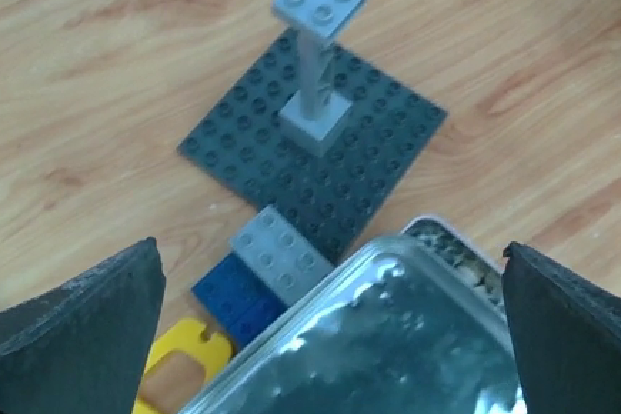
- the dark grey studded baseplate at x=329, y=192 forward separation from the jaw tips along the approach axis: 16.0 centimeters
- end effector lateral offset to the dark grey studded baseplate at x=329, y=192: 0.5 centimeters to the left
